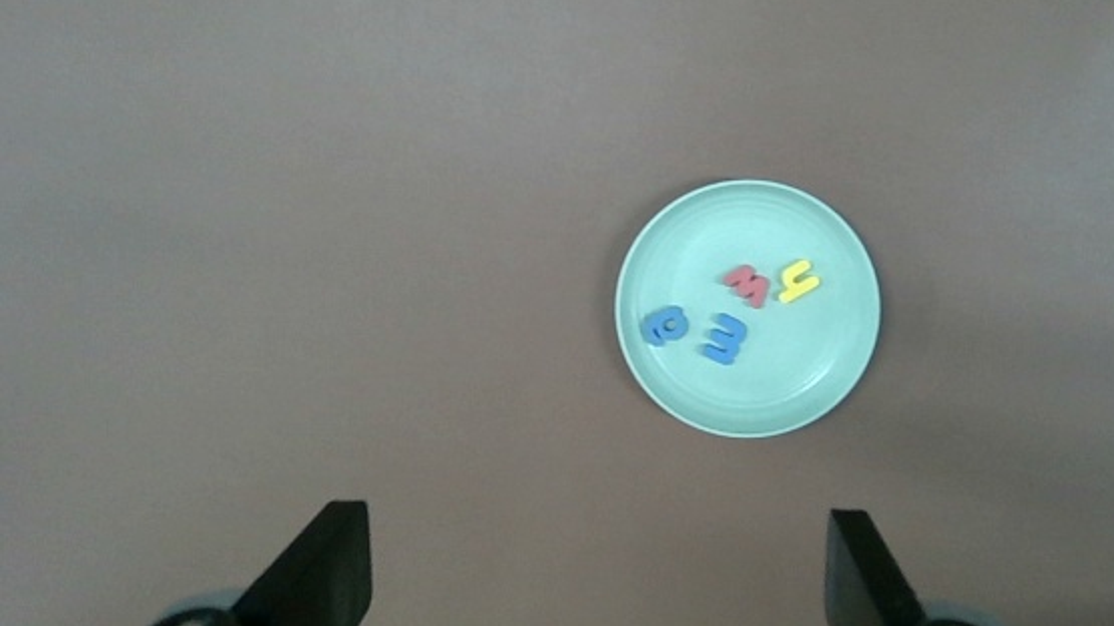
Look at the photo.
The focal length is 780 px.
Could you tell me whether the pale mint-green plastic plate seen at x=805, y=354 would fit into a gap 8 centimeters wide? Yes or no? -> no
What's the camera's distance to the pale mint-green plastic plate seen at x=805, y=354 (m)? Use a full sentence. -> From where the picture was taken, the pale mint-green plastic plate seen at x=805, y=354 is about 0.610 meters away.
